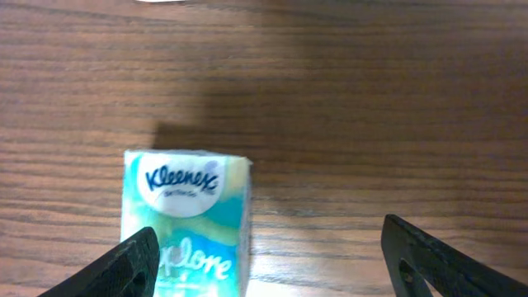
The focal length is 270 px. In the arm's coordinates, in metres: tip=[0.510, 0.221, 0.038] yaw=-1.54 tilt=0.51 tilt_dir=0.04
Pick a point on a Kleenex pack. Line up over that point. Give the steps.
Kleenex pack: pixel (186, 219)
Spot straight below the gripper: (262, 223)
Offset right in the image ~ -0.029 m
Offset up in the image ~ 0.008 m
Image right, in the arm's axes = (cos(yaw), sin(yaw)) = (cos(-1.54), sin(-1.54)) = (0.031, -1.000)
Image up, in the arm's axes = (-sin(yaw), cos(yaw)) = (1.000, 0.031)
Move = offset right * image right + offset up * image up = -0.029 * (0.031, -1.000) + 0.008 * (1.000, 0.031) = (0.007, 0.029) m
Goal = tip + move = (0.510, 0.221) + (0.007, 0.029) = (0.517, 0.250) m
Length of the move = sqrt(0.007**2 + 0.029**2) = 0.030 m
Lined up to begin with (within 0.02 m)? 0.030 >= 0.02, so no
